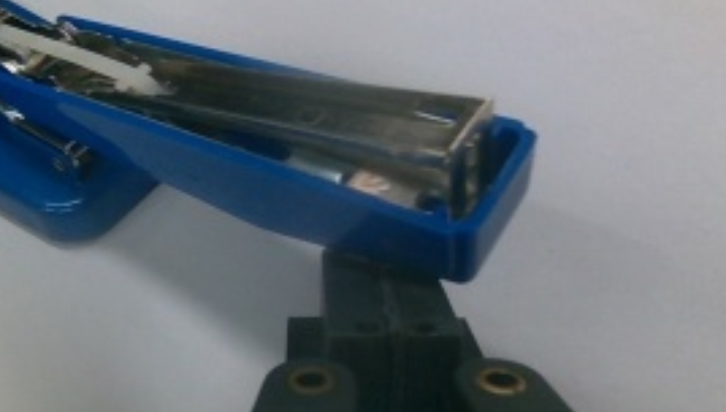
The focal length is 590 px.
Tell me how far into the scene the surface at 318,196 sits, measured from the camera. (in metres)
It's about 0.078 m away.
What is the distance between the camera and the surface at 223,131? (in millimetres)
I'd say 90 mm.
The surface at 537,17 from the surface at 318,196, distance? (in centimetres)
Approximately 14.6 cm.
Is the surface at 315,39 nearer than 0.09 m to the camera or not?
No
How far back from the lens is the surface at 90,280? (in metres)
I'd say 0.125 m.
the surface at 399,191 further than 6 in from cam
No
